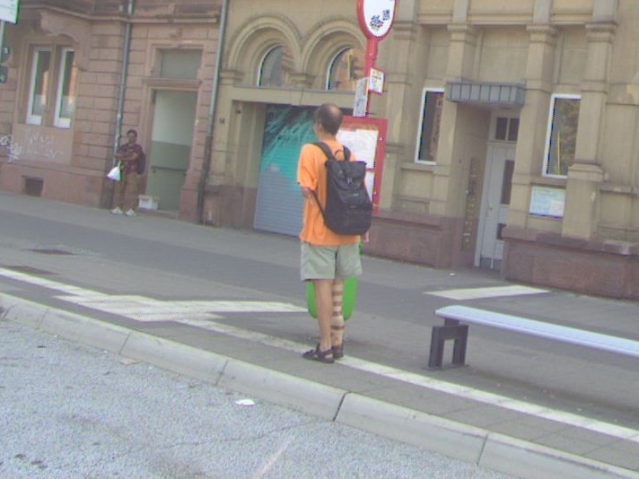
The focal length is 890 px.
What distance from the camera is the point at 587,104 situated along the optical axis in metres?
12.9

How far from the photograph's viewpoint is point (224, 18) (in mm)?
18695

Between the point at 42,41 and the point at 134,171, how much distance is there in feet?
17.1

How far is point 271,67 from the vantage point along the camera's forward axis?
19.0 m

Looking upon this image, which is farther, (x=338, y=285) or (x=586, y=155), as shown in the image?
(x=586, y=155)

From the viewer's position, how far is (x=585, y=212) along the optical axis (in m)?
12.8

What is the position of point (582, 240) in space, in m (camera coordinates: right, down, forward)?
(3.94, 0.02, 12.90)

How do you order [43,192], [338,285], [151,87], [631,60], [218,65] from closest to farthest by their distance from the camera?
[338,285] → [631,60] → [218,65] → [151,87] → [43,192]

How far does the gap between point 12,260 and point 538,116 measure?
25.2ft

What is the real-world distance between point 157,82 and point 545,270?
34.0 feet

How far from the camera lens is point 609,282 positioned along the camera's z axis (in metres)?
12.6

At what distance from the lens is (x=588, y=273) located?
12.8m

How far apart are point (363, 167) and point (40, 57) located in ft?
62.6

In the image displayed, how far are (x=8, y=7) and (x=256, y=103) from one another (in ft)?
16.4

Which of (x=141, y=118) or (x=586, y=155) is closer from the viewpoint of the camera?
(x=586, y=155)

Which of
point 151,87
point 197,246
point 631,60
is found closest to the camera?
point 631,60

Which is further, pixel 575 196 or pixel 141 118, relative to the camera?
pixel 141 118

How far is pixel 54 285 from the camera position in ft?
28.7

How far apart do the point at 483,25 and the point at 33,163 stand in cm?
1250

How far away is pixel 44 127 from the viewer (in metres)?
22.4

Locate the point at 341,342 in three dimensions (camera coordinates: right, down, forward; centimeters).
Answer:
(18, 73, 669)

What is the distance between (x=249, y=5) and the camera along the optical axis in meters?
18.3

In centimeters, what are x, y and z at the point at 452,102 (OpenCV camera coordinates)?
(224, -220, 1464)
